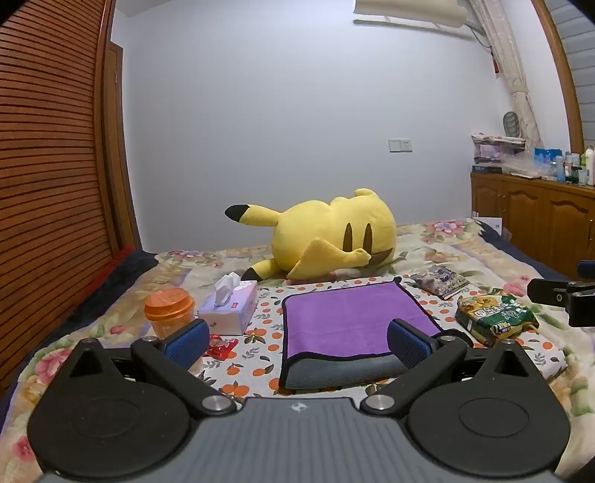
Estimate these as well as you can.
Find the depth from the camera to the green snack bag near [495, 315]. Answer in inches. Roughly 15.8 inches from the viewpoint.
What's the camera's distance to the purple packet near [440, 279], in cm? 60.5 centimetres.
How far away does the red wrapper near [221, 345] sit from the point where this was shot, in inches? I'd say 18.6 inches.
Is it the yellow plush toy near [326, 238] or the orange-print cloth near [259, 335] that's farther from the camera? The yellow plush toy is further.
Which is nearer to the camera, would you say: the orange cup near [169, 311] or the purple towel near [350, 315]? That's the orange cup.
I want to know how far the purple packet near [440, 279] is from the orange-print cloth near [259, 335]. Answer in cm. Estimated: 43.6 centimetres.
